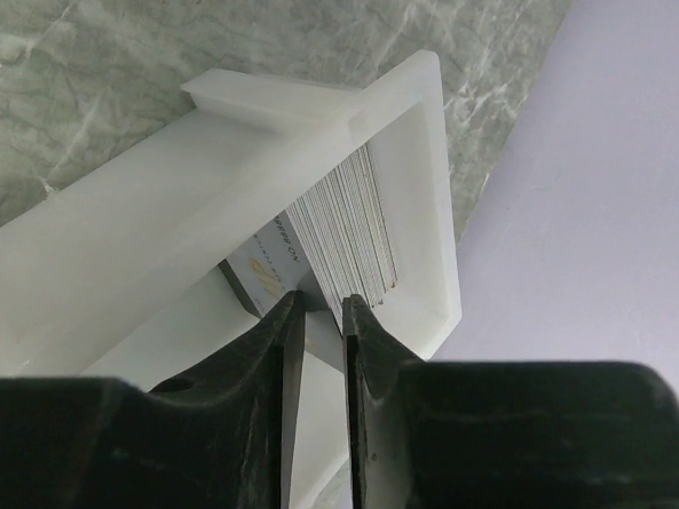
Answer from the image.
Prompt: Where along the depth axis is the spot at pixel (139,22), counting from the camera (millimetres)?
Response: 137

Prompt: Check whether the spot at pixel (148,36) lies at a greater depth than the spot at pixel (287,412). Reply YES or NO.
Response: YES

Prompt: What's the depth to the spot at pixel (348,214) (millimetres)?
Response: 158

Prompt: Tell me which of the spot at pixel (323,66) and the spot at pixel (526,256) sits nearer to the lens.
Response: spot at pixel (323,66)

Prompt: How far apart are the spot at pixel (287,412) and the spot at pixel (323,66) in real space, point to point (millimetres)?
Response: 152

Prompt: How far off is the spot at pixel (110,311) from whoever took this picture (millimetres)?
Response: 95

